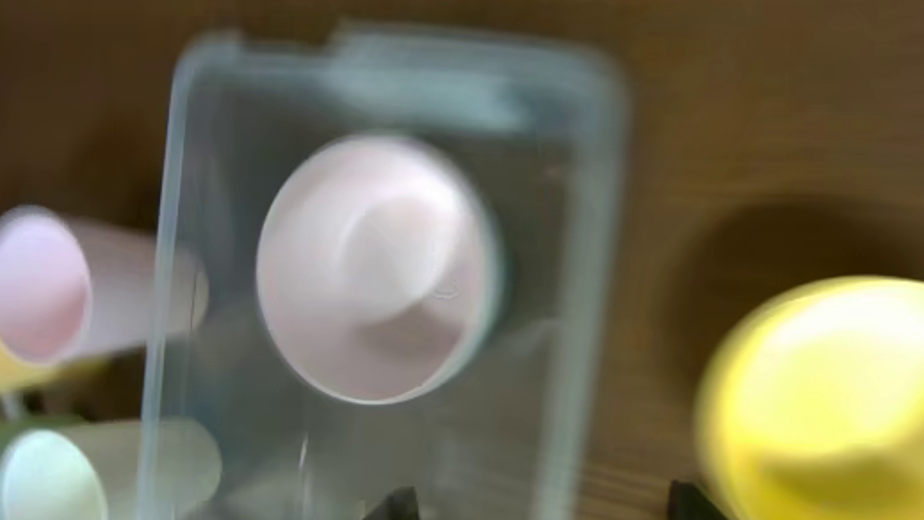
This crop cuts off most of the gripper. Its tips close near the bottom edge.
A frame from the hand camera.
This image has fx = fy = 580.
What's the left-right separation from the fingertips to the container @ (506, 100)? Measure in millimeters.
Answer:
11 millimeters left
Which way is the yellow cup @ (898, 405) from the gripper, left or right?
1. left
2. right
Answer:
2
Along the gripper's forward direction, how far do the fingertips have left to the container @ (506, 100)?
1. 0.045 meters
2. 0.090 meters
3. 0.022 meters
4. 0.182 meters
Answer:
4
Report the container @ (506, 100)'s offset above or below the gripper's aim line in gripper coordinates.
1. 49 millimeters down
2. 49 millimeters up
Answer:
2
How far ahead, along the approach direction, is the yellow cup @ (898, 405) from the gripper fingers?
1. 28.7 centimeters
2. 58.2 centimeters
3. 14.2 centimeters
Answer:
3
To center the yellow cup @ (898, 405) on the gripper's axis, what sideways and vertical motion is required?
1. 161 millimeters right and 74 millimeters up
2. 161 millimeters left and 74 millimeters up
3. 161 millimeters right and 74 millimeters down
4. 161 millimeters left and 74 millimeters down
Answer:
3
